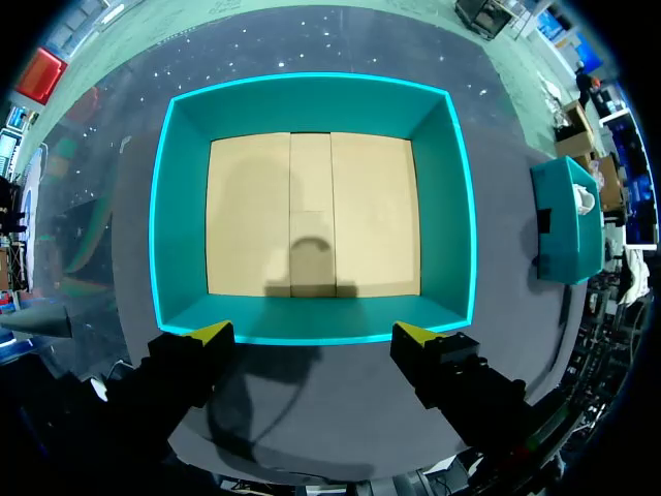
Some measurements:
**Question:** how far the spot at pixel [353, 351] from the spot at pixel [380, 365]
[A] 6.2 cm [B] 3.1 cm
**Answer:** [A] 6.2 cm

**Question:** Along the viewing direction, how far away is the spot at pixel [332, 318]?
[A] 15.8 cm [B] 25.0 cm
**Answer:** [B] 25.0 cm

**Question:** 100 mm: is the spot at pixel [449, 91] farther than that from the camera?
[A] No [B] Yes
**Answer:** [B] Yes

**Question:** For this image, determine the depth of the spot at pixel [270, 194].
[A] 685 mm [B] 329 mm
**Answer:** [B] 329 mm

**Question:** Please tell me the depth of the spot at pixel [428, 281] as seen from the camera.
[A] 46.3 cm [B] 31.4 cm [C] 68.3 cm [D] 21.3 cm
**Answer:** [B] 31.4 cm

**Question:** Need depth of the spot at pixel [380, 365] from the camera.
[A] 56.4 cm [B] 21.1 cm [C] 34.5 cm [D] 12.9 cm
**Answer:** [C] 34.5 cm

